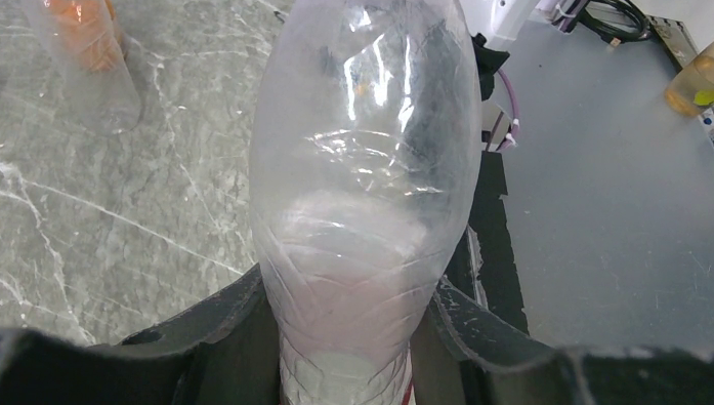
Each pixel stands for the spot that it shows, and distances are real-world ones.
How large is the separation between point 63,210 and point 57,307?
0.10 meters

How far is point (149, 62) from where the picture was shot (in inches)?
22.40

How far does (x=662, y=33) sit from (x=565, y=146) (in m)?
0.41

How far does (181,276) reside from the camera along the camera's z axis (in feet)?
1.44

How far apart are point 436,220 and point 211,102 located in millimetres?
517

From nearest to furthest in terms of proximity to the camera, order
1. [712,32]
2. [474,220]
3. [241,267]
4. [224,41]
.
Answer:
[241,267] < [474,220] < [224,41] < [712,32]

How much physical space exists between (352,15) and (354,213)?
1.50 inches

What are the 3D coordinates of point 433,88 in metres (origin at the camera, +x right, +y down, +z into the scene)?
(0.015, -0.022, 0.087)

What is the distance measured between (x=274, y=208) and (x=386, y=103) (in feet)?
0.11

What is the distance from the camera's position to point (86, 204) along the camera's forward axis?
45.9 cm

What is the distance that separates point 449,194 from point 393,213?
13 mm

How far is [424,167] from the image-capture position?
0.295 ft

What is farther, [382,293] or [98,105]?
[98,105]

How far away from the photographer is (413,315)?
0.10m

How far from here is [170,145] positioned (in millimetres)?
512

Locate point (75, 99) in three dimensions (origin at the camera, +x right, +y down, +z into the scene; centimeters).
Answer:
(-28.6, -10.4, 45.6)

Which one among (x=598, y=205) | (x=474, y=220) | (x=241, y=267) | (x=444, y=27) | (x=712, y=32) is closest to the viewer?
(x=444, y=27)

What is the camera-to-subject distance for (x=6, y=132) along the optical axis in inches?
19.10

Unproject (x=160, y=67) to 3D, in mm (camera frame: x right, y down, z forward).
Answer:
(-249, -172, 568)

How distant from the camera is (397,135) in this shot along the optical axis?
0.288ft

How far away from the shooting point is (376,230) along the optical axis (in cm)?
8.9

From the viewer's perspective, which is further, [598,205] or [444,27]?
[598,205]

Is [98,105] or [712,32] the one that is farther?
[712,32]
